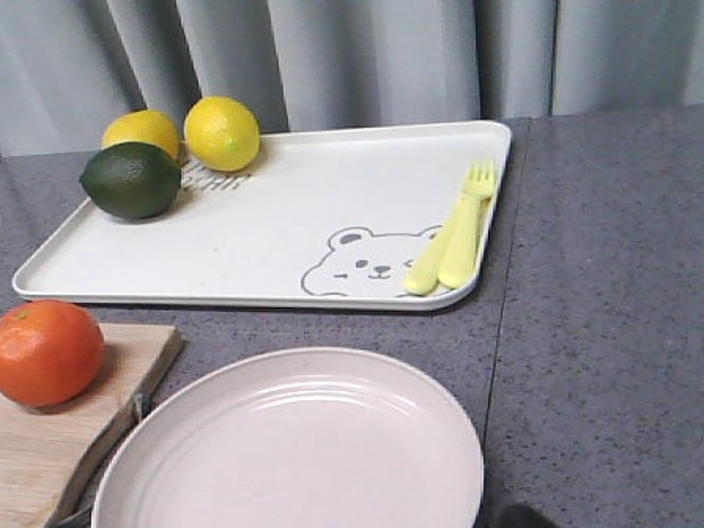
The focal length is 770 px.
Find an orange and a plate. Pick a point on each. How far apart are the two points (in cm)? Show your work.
Orange: at (44, 350), depth: about 45.9 cm
Plate: at (293, 497), depth: about 40.5 cm
Gap across the image: about 16.5 cm
Depth gap = 45.9 - 40.5 = 5.4 cm
Total distance = sqrt(gap across the image^2 + depth gap^2) = sqrt(16.5^2 + 5.4^2) = 17.4 cm
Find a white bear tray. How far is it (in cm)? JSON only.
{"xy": [325, 224], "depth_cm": 61.9}
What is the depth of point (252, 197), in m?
0.684
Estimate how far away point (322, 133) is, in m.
0.727
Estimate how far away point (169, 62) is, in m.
0.797
